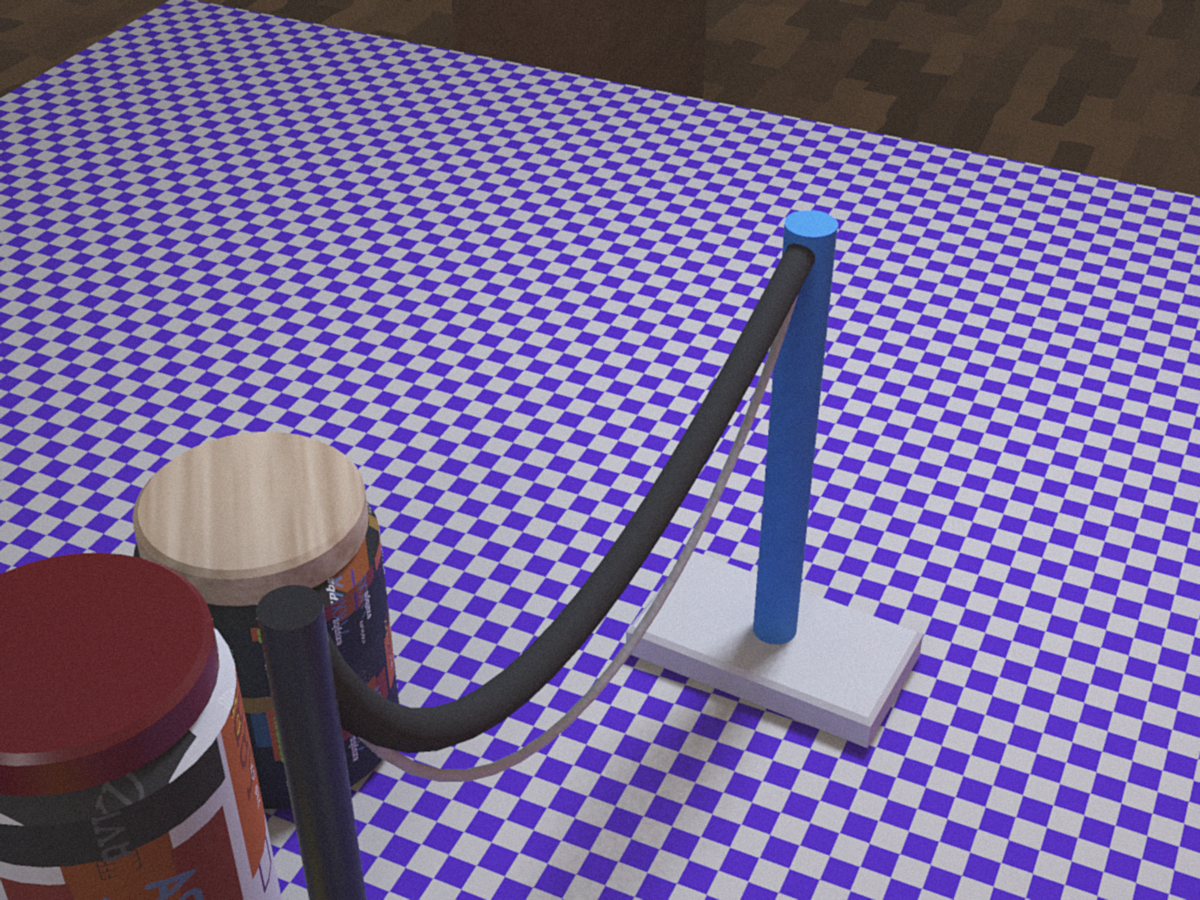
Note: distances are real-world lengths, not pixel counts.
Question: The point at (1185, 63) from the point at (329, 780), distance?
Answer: Approx. 272.2 cm

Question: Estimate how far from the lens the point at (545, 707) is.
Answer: Approx. 59.3 cm

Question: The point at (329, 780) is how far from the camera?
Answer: Approx. 31.9 cm

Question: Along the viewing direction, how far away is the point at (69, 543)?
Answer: Approx. 66.7 cm

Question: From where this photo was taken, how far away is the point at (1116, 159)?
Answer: Approx. 244.6 cm

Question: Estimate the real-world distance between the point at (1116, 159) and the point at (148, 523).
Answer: Approx. 220.4 cm

